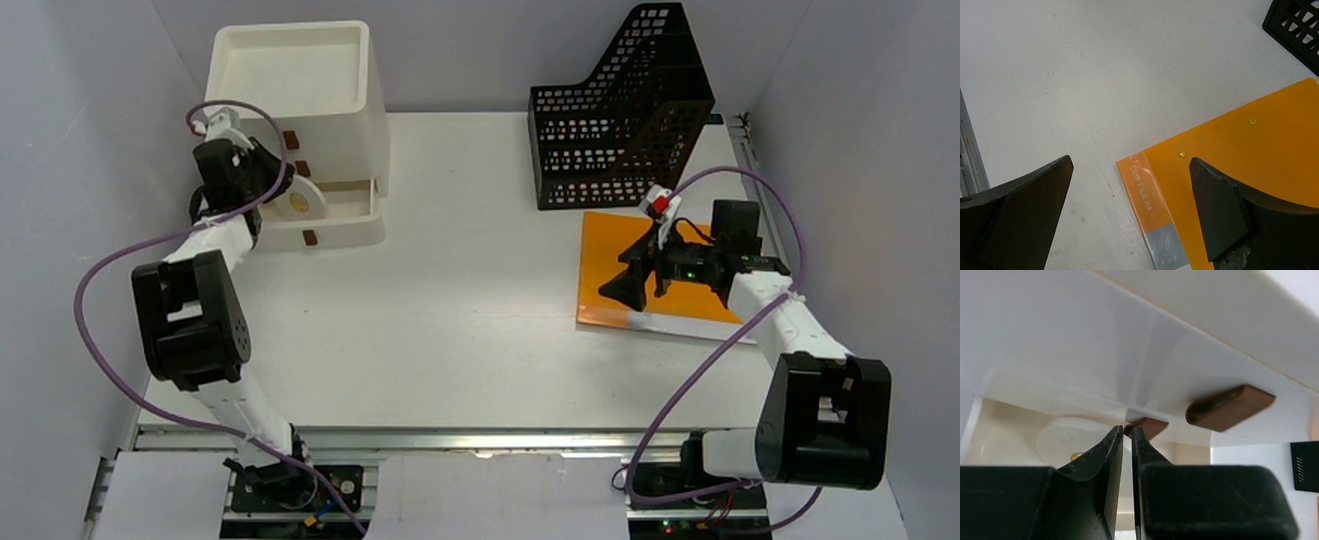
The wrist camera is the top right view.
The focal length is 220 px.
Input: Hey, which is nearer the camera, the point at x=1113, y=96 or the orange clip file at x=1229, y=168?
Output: orange clip file at x=1229, y=168
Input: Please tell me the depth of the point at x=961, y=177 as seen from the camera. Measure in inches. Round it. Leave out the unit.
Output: 13
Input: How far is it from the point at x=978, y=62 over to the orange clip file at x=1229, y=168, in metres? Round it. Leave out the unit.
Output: 0.43
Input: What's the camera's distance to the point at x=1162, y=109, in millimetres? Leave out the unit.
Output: 282
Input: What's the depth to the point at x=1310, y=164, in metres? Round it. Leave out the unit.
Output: 0.22
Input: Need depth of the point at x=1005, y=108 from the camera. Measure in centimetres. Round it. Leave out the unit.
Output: 34
